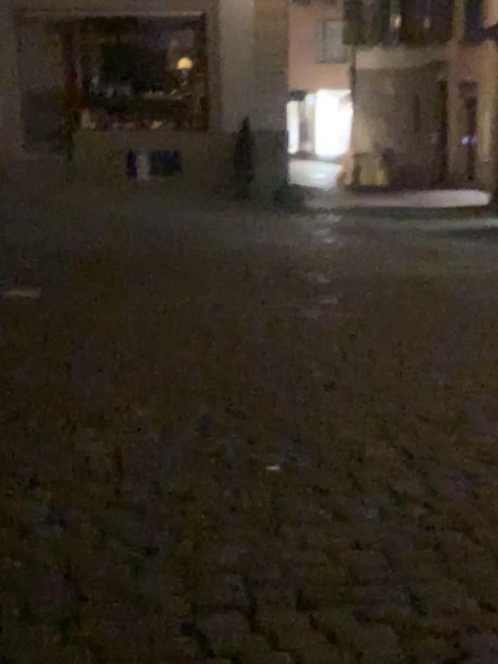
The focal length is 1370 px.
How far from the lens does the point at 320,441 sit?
500 cm

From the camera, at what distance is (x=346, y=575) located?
3760 millimetres

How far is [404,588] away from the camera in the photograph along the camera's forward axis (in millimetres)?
3661

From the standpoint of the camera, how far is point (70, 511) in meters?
4.24
